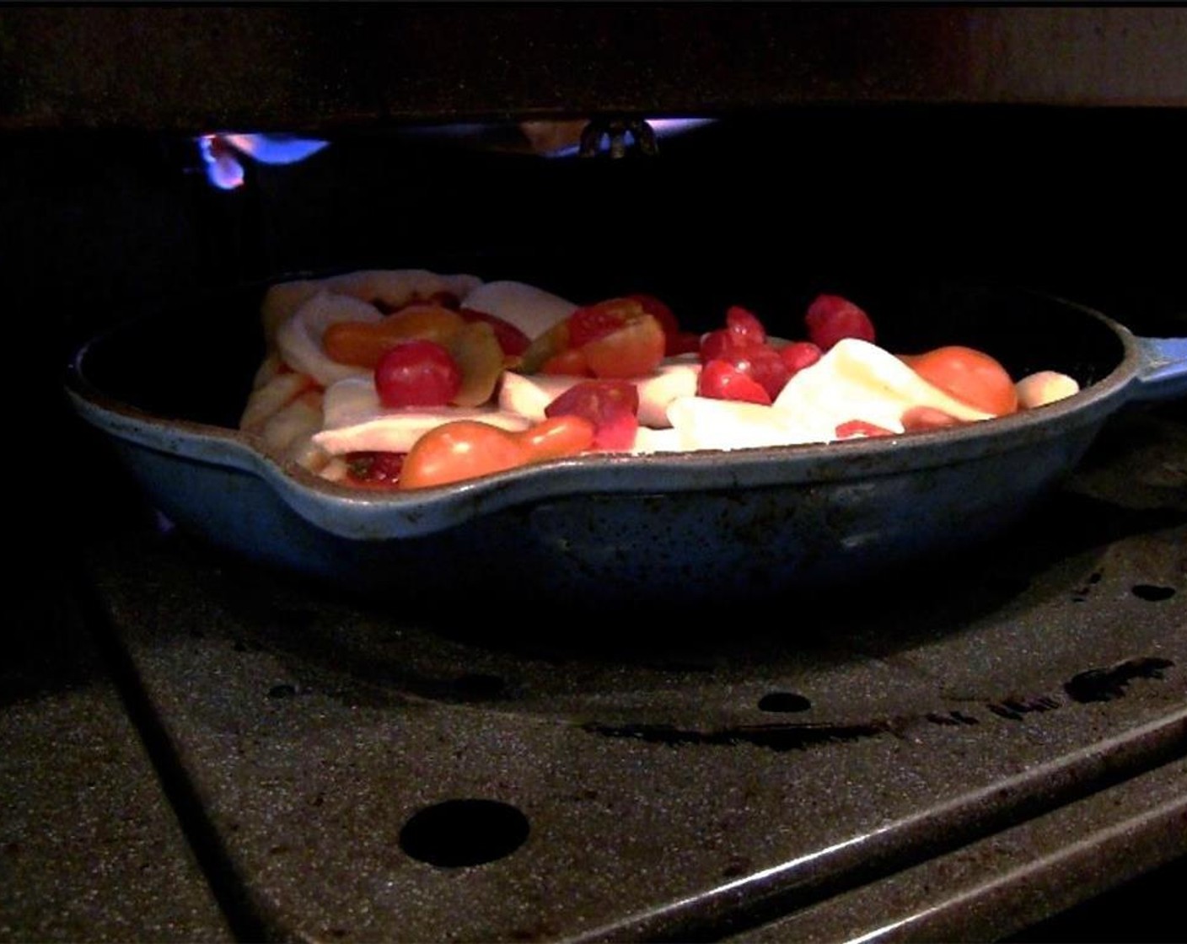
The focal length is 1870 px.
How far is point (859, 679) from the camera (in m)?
0.407
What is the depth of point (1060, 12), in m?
0.424
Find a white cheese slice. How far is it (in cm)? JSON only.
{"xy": [862, 389], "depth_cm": 45.9}
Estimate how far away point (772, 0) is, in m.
0.400
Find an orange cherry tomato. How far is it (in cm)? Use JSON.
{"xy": [489, 449], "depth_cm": 40.7}
